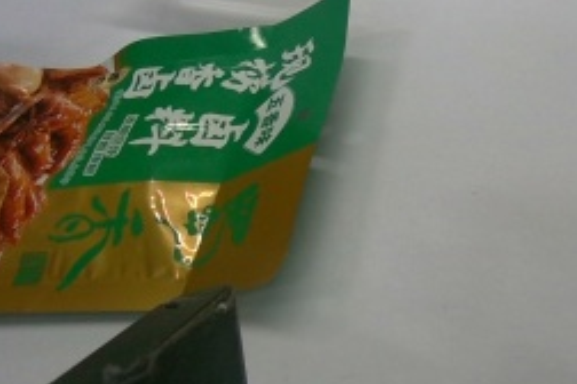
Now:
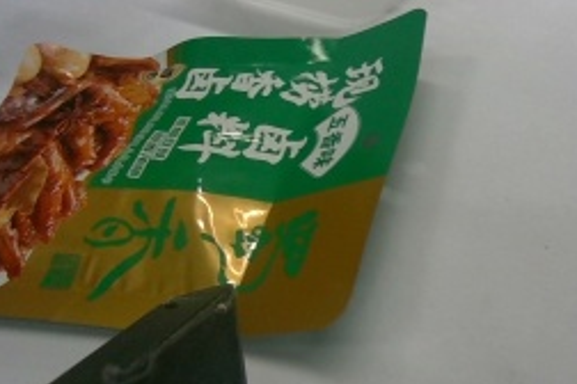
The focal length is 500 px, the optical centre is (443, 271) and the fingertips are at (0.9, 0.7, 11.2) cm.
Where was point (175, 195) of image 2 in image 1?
[128, 187]
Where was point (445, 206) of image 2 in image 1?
[381, 170]
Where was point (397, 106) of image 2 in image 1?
[326, 81]
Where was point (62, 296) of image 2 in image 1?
[34, 289]
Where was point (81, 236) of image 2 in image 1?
[45, 234]
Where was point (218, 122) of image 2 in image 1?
[164, 115]
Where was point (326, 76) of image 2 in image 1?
[264, 62]
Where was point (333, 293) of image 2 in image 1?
[272, 252]
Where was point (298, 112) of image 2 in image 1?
[239, 98]
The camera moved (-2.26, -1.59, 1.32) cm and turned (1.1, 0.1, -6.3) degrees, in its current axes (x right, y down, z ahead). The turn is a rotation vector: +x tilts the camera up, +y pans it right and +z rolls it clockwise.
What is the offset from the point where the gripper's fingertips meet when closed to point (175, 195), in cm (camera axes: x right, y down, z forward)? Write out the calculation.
Match in image 1: (128, 187)
Lens distortion: small
With the camera's turn undone = (128, 187) rotated by (-1.1, -0.1, 6.3) degrees = (139, 163)
Parallax in x = 139 - 175 = -36 px
Pixels from centre = 139 - 443 = -304 px
Depth = (focal length * move right - pixels from centre * move ahead) / parallax = (500 * (-2.26) - (-304) * 1.32) / (-36) = (-1130 - (-401.28)) / (-36) = -728.72 / (-36) = 20.2 cm
Right of the camera = (x - centre x) * depth / focal length = (175 - 443) * 20.2 / 500 = -10.8 cm
Down from the camera = (y - centre y) * depth / focal length = (195 - 271) * 20.2 / 500 = -3.1 cm
From the fingertips = (right, down, depth) - fingertips = (-10.8, -3.1, 20.2) - (0.9, 0.7, 11.2) = (-11.7, -3.8, 9.0) cm
Between the fingers? no
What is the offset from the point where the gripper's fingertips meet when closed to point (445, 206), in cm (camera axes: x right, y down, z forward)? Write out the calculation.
Match in image 1: (381, 170)
Lens distortion: small
With the camera's turn undone = (381, 170) rotated by (-1.1, -0.1, 6.3) degrees = (391, 174)
Parallax in x = 391 - 445 = -54 px
Pixels from centre = 391 - 443 = -52 px
Depth = (focal length * move right - pixels from centre * move ahead) / parallax = (500 * (-2.26) - (-52) * 1.32) / (-54) = (-1130 - (-68.64)) / (-54) = -1061.36 / (-54) = 19.7 cm
Right of the camera = (x - centre x) * depth / focal length = (445 - 443) * 19.7 / 500 = 0.1 cm
Down from the camera = (y - centre y) * depth / focal length = (206 - 271) * 19.7 / 500 = -2.6 cm
From the fingertips = (right, down, depth) - fingertips = (0.1, -2.6, 19.7) - (0.9, 0.7, 11.2) = (-0.8, -3.3, 8.5) cm
Between the fingers? no
